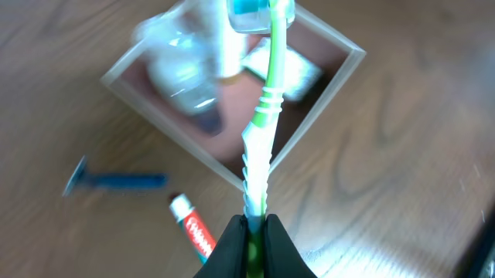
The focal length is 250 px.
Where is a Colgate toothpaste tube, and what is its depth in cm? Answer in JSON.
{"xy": [188, 218], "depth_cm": 30.5}
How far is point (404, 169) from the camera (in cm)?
32.6
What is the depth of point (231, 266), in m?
0.06
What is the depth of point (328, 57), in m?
0.30
